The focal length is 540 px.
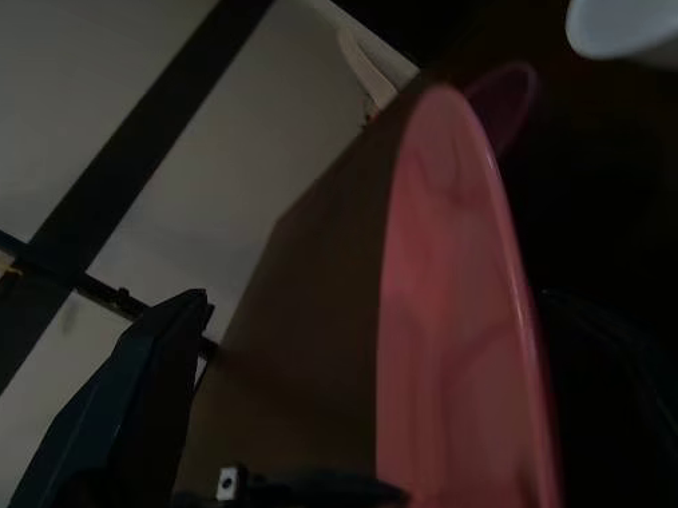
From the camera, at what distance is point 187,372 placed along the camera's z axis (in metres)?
0.094

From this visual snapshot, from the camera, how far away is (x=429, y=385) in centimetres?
21.5

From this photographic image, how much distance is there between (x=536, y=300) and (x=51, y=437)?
0.267 feet

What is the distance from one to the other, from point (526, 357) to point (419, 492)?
15.1 cm

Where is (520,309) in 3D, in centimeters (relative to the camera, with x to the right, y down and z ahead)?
(3.1, 0.9, 9.3)

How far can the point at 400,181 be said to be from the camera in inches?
9.87

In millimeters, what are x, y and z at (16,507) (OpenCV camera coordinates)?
(-38, 30, 62)

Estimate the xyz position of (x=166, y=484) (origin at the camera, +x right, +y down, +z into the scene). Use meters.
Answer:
(-0.025, 0.034, 0.078)

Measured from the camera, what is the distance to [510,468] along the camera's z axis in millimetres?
117

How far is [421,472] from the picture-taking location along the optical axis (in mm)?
214

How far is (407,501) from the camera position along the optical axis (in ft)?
0.747

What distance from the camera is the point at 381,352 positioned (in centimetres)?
27.1

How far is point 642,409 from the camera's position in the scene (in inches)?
2.98

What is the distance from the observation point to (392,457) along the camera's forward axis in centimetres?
24.9
